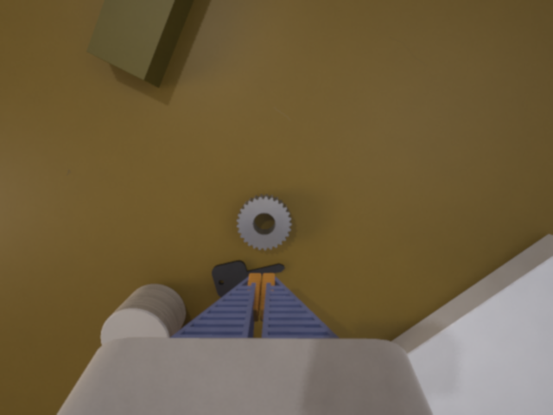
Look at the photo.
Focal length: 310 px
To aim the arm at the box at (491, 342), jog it 15.8 centimetres to the right and 7.0 centimetres down.
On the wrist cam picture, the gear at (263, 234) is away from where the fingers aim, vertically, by 0.3 centimetres up.
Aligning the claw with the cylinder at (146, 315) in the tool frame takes 7.3 centimetres to the left and 3.5 centimetres down.
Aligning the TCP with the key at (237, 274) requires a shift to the left.
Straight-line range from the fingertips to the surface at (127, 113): 14.1 centimetres.
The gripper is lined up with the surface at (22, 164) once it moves 16.6 centimetres to the left and 4.4 centimetres up.
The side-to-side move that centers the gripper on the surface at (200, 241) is 4.8 centimetres to the left.
